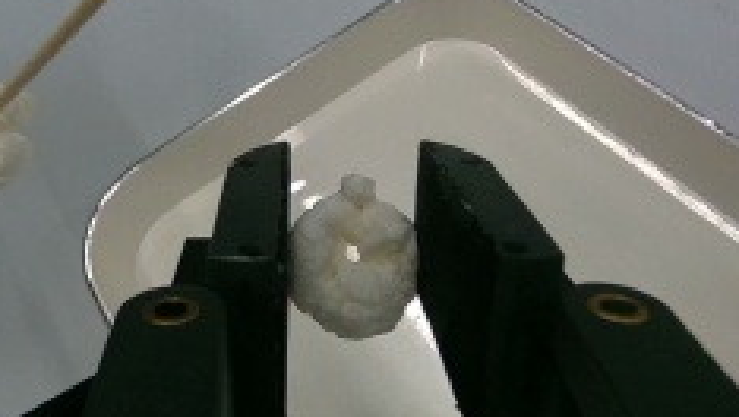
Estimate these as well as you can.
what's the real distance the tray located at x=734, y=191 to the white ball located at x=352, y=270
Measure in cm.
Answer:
13.0 centimetres
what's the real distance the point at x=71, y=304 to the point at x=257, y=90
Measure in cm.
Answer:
8.4 centimetres
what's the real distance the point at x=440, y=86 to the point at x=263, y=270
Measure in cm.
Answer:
15.3 centimetres
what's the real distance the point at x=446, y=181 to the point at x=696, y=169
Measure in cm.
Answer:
11.8 centimetres
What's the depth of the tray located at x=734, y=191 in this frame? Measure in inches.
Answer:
7.0 inches
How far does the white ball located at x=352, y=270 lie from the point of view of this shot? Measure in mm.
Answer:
85 millimetres
